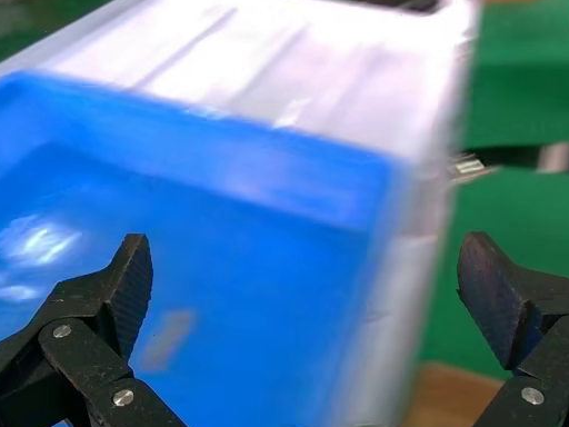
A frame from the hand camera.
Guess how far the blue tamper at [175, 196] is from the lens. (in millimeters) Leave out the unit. not in the image
